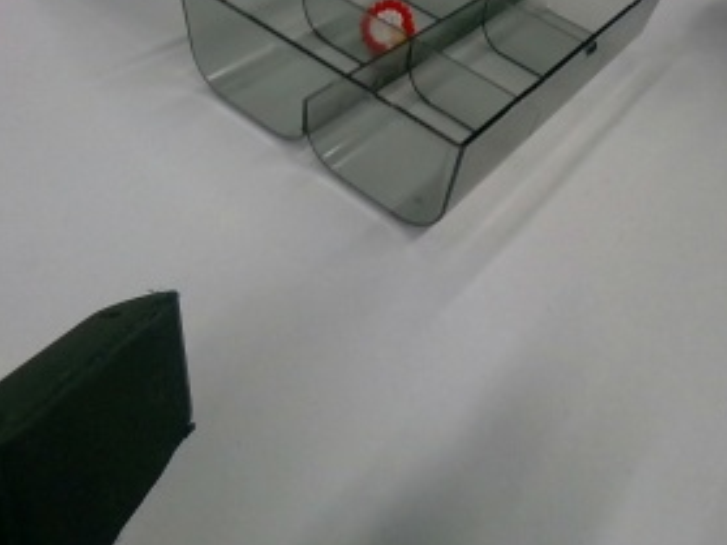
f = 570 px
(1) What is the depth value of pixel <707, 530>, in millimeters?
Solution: Around 148 millimeters.
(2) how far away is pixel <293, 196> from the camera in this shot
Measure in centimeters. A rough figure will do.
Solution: Looks like 21 centimeters.
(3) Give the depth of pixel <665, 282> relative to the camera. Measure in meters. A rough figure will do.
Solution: That's 0.20 meters.
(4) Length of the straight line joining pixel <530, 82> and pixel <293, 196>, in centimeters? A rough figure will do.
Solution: Looks like 13 centimeters.
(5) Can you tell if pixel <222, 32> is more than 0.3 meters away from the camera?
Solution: No
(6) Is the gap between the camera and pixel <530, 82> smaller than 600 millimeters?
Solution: Yes
